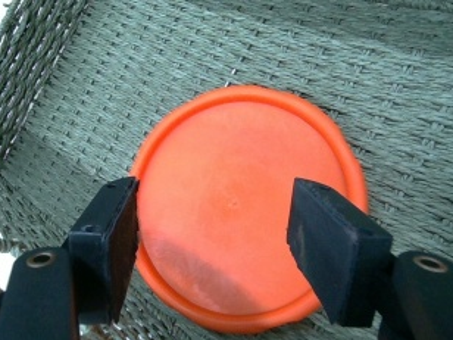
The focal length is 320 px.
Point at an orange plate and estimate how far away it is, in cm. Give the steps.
Location: (241, 199)
Opposite edges: (186, 315), (294, 96)
Size in pixels = √((294 − 186)² + (315 − 96)²) = 244 px
Real size ≈ 14.6 cm
Depth = focal length × real size / size in pixels = 320 × 14.6 / 244 = 19.1 cm
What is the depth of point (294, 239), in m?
0.099
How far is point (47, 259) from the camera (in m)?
0.067
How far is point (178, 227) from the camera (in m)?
0.209
